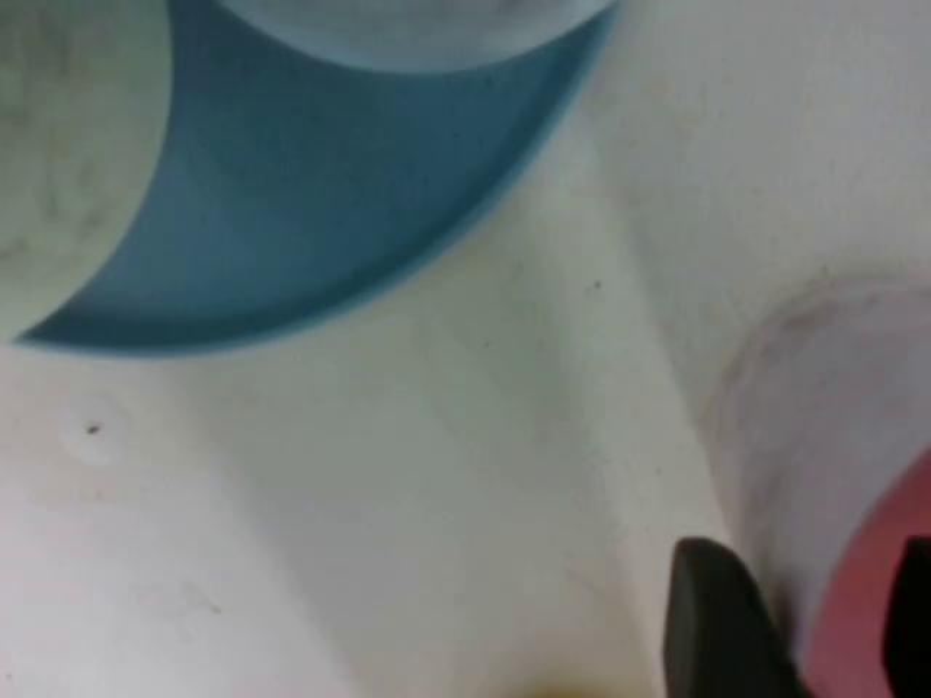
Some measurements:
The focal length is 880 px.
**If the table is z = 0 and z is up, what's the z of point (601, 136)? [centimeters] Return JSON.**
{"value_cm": 0.0}

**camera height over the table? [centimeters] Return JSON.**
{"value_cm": 18.6}

